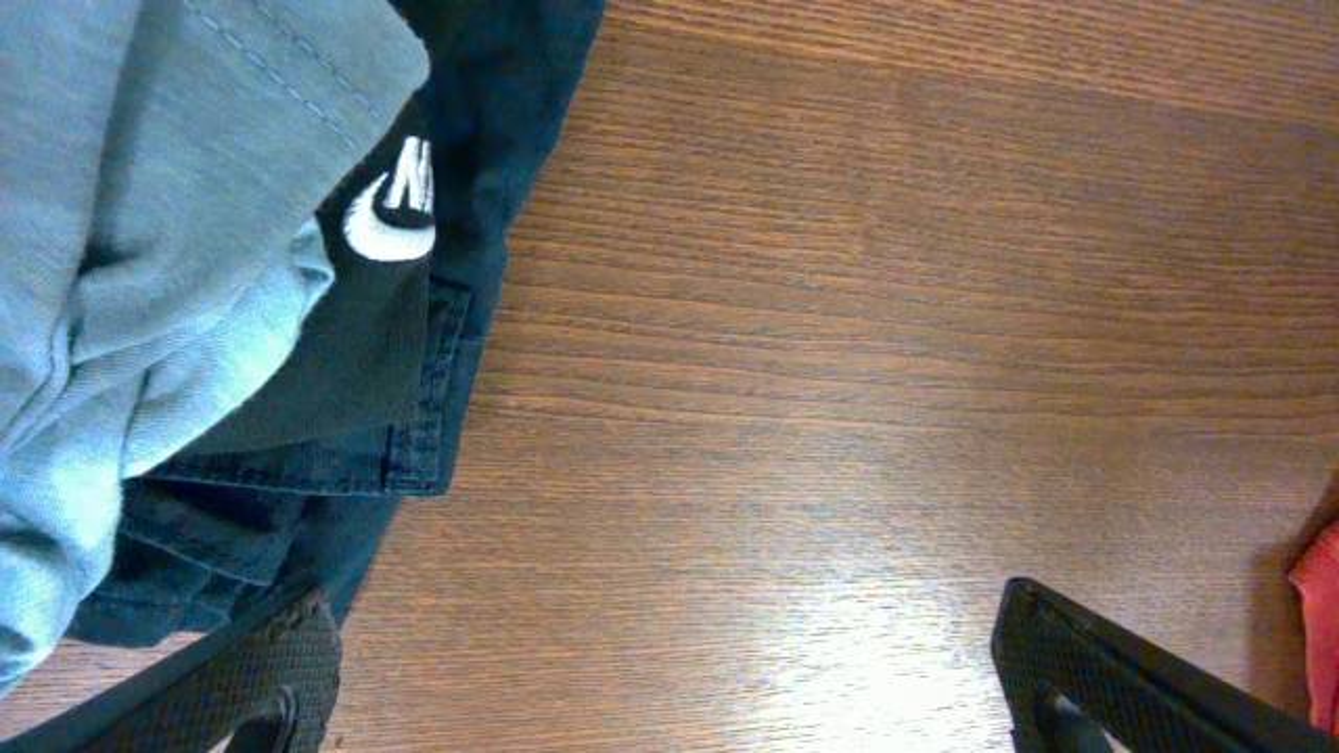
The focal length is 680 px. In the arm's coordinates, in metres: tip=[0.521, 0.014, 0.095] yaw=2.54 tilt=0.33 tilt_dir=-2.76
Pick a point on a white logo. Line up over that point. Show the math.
White logo: at (383, 241)
Spot straight below the gripper: (599, 430)
Offset right in the image ≈ -0.045 m
Offset up in the image ≈ 0.052 m
Image right, in the arm's axes = (cos(yaw), sin(yaw)) = (cos(2.54), sin(2.54)) = (-0.824, 0.566)
Image up, in the arm's axes = (-sin(yaw), cos(yaw)) = (-0.566, -0.824)
Move = offset right * image right + offset up * image up = -0.045 * (-0.824, 0.566) + 0.052 * (-0.566, -0.824) = (0.008, -0.068) m
Target = tip + move = (0.521, 0.014) + (0.008, -0.068) = (0.529, -0.054) m
Length of the move = sqrt(0.008^2 + (-0.068)^2) = 0.068 m
Lined up to begin with (within 0.02 m)? 0.068 >= 0.02, so no
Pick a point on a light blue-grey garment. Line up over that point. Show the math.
Light blue-grey garment: at (197, 111)
Spot straight below the gripper: (599, 430)
Offset right in the image ≈ -0.060 m
Offset up in the image ≈ 0.068 m
Image right, in the arm's axes = (cos(yaw), sin(yaw)) = (cos(2.54), sin(2.54)) = (-0.824, 0.566)
Image up, in the arm's axes = (-sin(yaw), cos(yaw)) = (-0.566, -0.824)
Move = offset right * image right + offset up * image up = -0.060 * (-0.824, 0.566) + 0.068 * (-0.566, -0.824) = (0.011, -0.090) m
Target = tip + move = (0.521, 0.014) + (0.011, -0.090) = (0.532, -0.076) m
Length of the move = sqrt(0.011^2 + (-0.090)^2) = 0.091 m
Lined up to begin with (within 0.02 m)? 0.091 >= 0.02, so no
